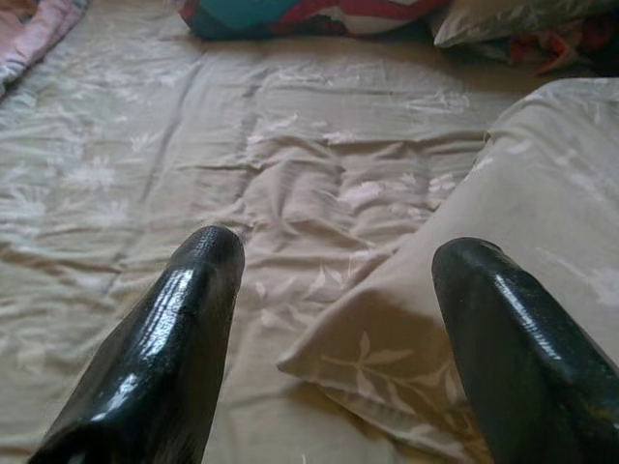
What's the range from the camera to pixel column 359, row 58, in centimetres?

88.2 centimetres

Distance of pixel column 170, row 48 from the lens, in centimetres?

90.8 centimetres

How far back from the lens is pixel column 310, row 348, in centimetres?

36.2 centimetres

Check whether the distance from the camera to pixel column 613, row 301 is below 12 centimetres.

Nope

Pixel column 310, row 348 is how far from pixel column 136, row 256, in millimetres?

259 millimetres

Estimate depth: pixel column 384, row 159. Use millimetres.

645 millimetres

